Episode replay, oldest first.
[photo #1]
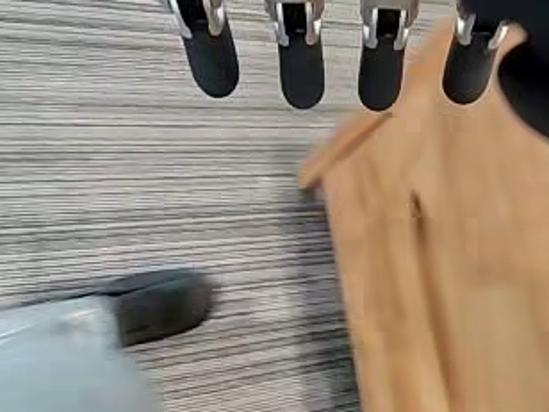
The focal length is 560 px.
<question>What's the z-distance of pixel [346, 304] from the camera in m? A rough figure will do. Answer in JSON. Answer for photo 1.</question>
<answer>{"result_m": 0.60}</answer>
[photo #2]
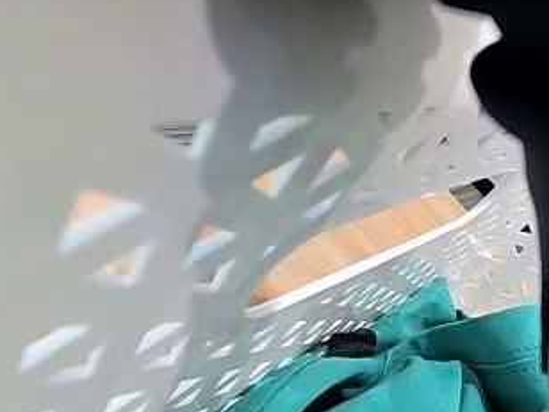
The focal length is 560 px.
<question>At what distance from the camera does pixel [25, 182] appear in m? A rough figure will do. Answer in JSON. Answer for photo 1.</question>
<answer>{"result_m": 0.60}</answer>
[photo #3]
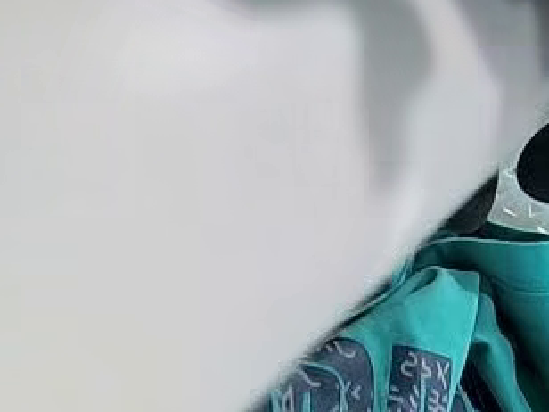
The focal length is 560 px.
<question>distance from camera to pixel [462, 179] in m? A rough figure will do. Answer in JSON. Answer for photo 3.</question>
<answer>{"result_m": 0.07}</answer>
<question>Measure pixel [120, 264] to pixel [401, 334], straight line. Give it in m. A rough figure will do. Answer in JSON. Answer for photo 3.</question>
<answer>{"result_m": 0.12}</answer>
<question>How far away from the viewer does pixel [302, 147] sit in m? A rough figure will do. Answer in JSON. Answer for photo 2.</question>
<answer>{"result_m": 0.07}</answer>
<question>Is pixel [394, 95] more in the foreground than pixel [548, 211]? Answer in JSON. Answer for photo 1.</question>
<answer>{"result": true}</answer>
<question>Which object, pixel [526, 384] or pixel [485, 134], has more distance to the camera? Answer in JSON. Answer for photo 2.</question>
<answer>{"result": "pixel [526, 384]"}</answer>
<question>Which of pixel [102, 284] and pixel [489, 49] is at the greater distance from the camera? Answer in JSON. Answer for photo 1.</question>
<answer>{"result": "pixel [102, 284]"}</answer>
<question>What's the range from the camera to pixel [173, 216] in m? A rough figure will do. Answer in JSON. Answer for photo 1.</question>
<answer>{"result_m": 0.62}</answer>
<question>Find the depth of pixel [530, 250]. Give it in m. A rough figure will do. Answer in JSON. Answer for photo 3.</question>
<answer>{"result_m": 0.16}</answer>
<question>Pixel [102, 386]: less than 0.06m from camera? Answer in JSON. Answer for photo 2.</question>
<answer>{"result": false}</answer>
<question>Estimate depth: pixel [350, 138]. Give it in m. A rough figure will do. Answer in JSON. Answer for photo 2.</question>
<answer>{"result_m": 0.08}</answer>
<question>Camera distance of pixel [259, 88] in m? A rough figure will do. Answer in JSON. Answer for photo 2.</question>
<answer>{"result_m": 0.06}</answer>
